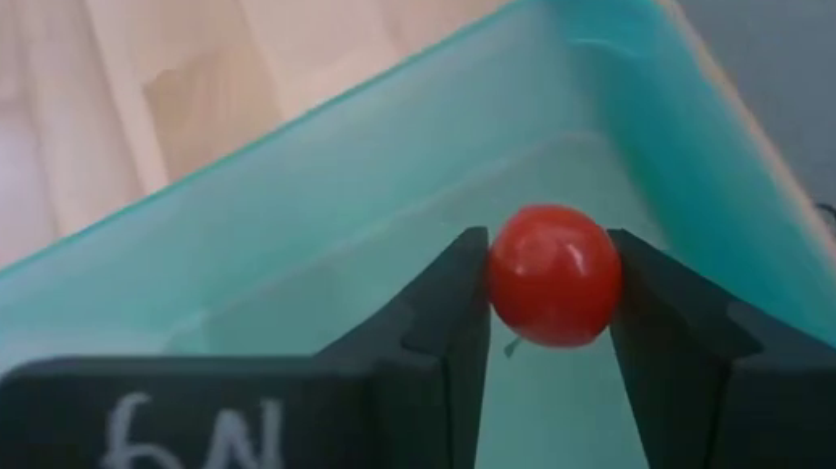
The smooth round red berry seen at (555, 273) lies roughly 2.2 centimeters from the fingertips.
